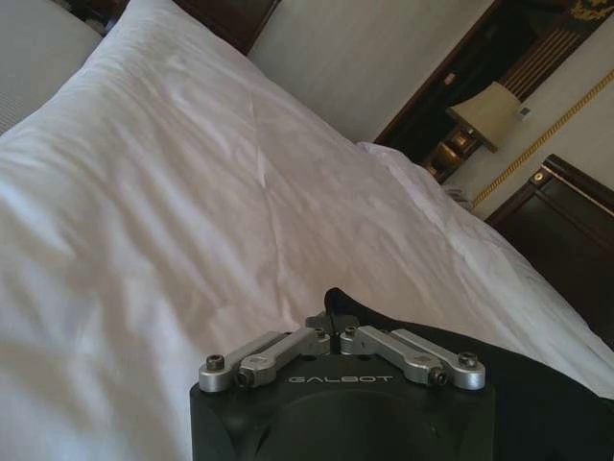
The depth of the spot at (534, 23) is 307.6 centimetres.
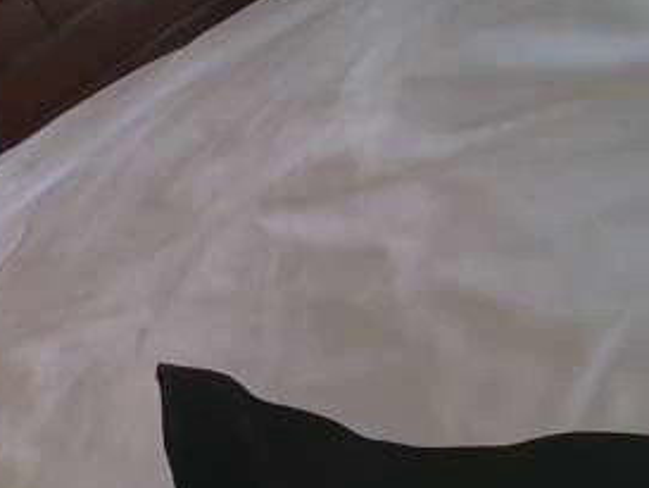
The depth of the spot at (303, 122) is 76.0 centimetres.
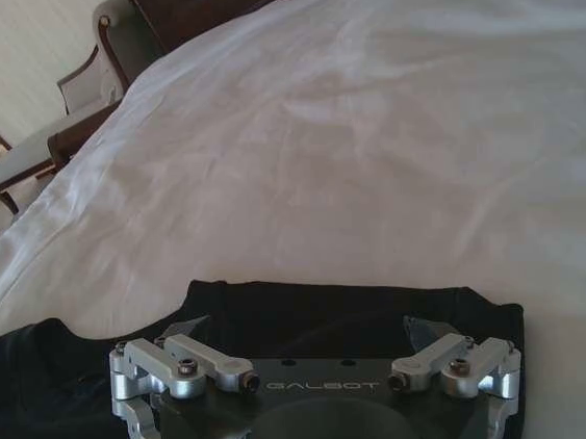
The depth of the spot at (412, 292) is 23.2 centimetres.
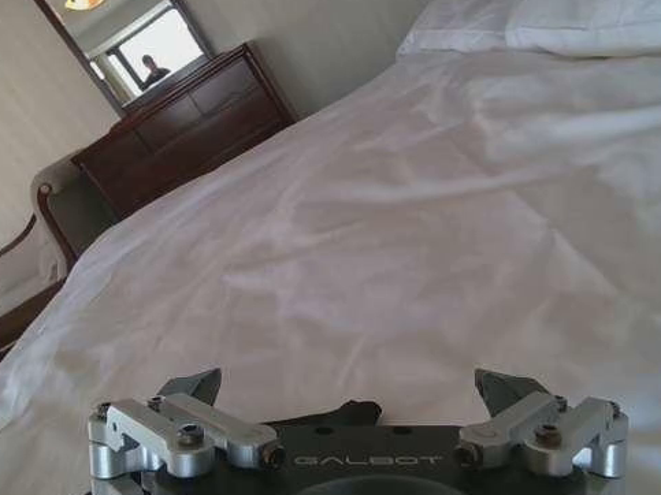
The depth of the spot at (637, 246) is 34.7 centimetres.
